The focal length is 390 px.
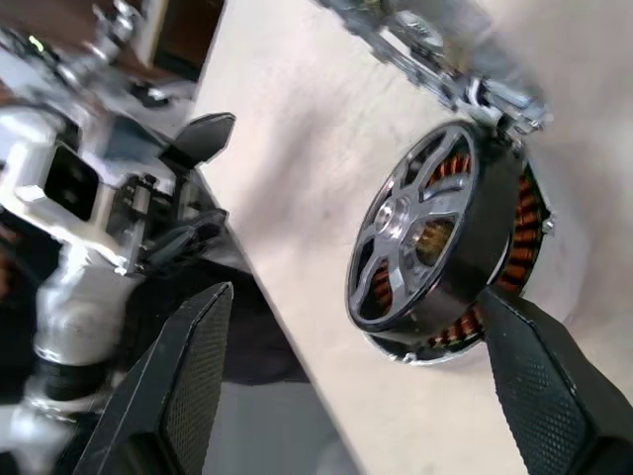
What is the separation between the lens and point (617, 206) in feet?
0.41

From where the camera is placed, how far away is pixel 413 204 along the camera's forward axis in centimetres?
13.6

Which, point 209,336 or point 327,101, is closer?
point 209,336

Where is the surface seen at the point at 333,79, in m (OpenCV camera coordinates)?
(0.017, -0.125, 0.318)

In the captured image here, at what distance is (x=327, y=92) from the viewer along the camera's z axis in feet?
1.05

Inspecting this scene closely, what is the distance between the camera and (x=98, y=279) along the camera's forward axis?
0.894 ft

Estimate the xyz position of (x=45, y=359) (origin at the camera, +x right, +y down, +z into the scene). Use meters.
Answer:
(-0.200, 0.094, 0.286)

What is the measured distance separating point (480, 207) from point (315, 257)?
18.3 cm

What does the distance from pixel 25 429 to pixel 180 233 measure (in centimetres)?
22.8

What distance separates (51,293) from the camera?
0.908 feet

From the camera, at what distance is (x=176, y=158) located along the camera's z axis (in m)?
0.28

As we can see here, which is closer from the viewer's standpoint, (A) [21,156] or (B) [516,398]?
(B) [516,398]

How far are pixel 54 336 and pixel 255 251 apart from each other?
0.17 m

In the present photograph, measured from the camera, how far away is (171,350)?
7.3cm

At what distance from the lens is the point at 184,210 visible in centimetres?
27.1

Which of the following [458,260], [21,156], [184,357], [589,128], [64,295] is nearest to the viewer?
[184,357]

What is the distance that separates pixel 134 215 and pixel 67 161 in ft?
0.16

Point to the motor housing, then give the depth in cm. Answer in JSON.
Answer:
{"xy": [494, 266], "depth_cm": 10.9}
